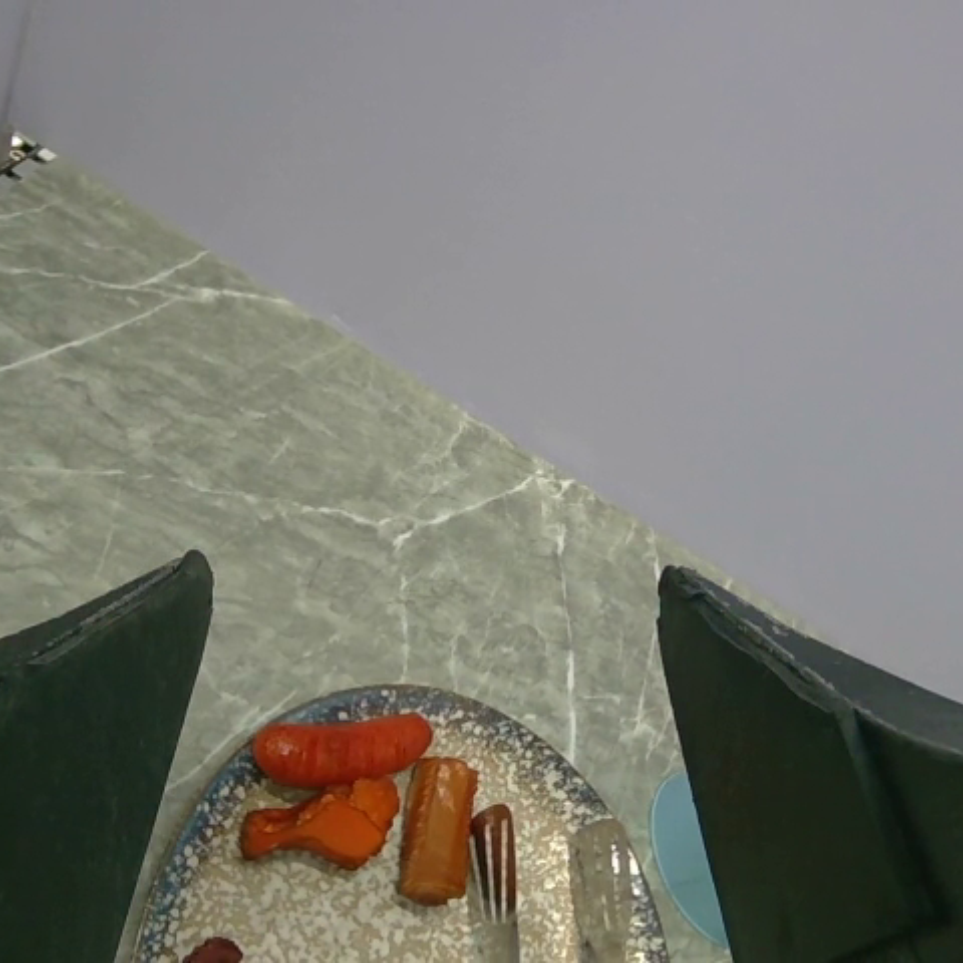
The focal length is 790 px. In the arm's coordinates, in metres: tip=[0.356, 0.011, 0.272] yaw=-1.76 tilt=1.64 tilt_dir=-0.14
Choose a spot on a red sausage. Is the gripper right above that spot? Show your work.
Red sausage: at (307, 757)
Spot straight below the gripper: (93, 914)
Gap right in the image ≈ 0.063 m
Gap up in the image ≈ 0.066 m
Image right, in the arm's axes = (cos(yaw), sin(yaw)) = (cos(-1.76), sin(-1.76)) = (-0.188, -0.982)
Image up, in the arm's axes = (-sin(yaw), cos(yaw)) = (0.982, -0.188)
Move = gap right × image right + gap up × image up = 0.063 × (-0.188, -0.982) + 0.066 × (0.982, -0.188) = (0.053, -0.074) m
New position = tip + move = (0.356, 0.011) + (0.053, -0.074) = (0.409, -0.063) m
Length of the move = √(0.053² + (-0.074)²) = 0.091 m
Lined up (within 0.02 m)? 0.091 ≥ 0.02, so no
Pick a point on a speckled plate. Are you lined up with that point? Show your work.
Speckled plate: at (289, 907)
Spot straight below the gripper: (93, 914)
Gap right in the image ≈ 0.077 m
Gap up in the image ≈ 0.013 m
Image right, in the arm's axes = (cos(yaw), sin(yaw)) = (cos(-1.76), sin(-1.76)) = (-0.188, -0.982)
Image up, in the arm's axes = (-sin(yaw), cos(yaw)) = (0.982, -0.188)
Move = gap right × image right + gap up × image up = 0.077 × (-0.188, -0.982) + 0.013 × (0.982, -0.188) = (-0.002, -0.078) m
New position = tip + move = (0.356, 0.011) + (-0.002, -0.078) = (0.354, -0.067) m
Length of the move = √((-0.002)² + (-0.078)²) = 0.078 m
Lined up (within 0.02 m)? 0.078 ≥ 0.02, so no
